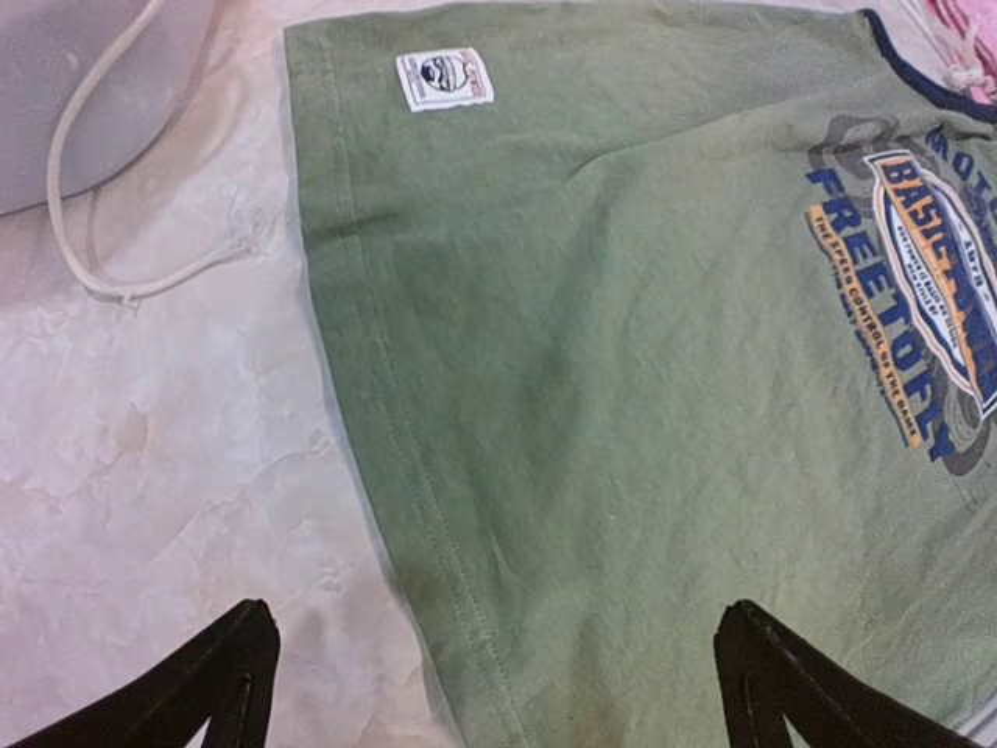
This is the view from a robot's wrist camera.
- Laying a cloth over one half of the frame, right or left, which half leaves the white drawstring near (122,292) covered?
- Left.
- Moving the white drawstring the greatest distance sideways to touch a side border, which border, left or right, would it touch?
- Right.
